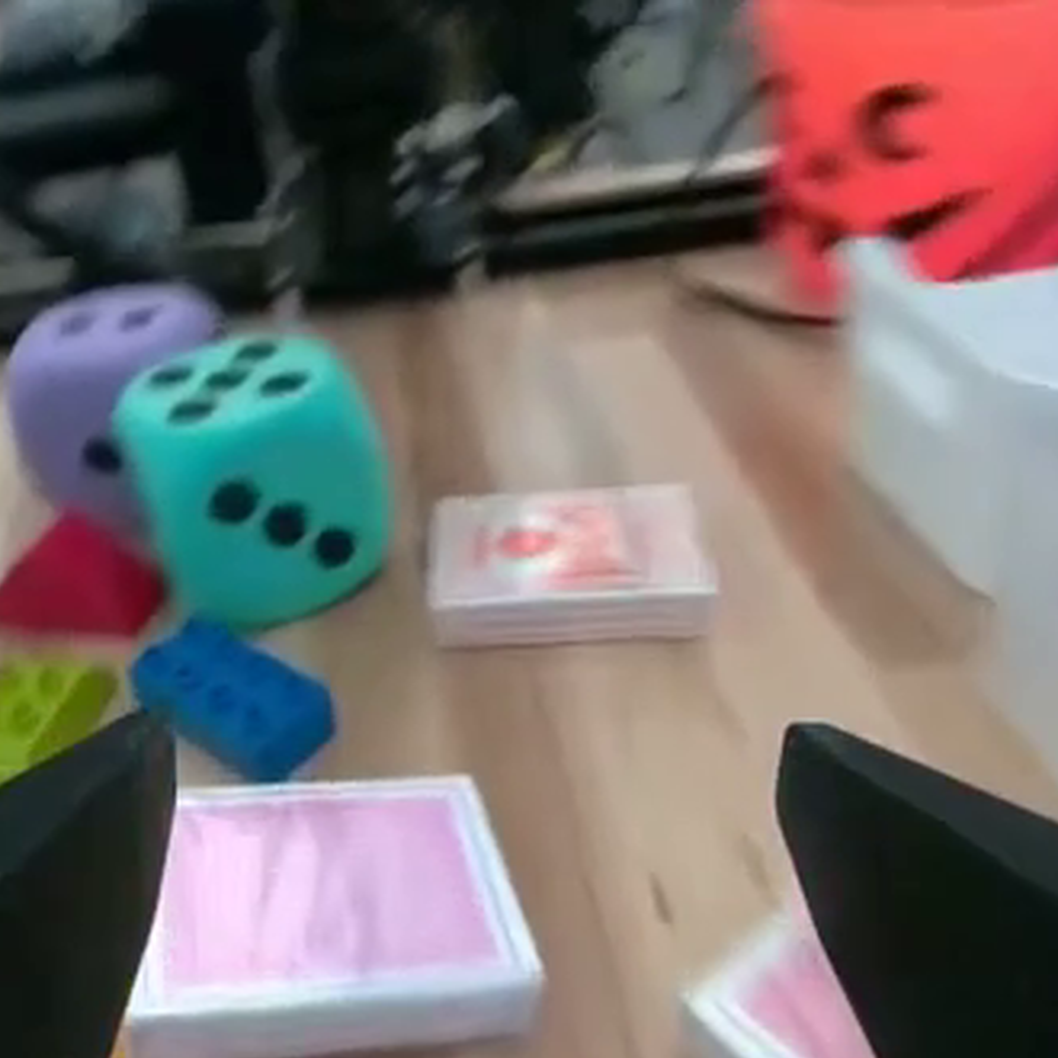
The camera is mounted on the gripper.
how wide the teal die at 242,421 is? Reply in plain English. About 3.3 inches.
Depth reading at the large purple dotted die at 107,335? Reply in plain English. Maybe 16.6 inches.
how far is it the teal die at 242,421 to the large purple dotted die at 107,335
Reply in plain English. Roughly 4.6 inches in a straight line.
camera to the teal die at 242,421 distance pls
Reply in plain English. Estimated at 13.3 inches.
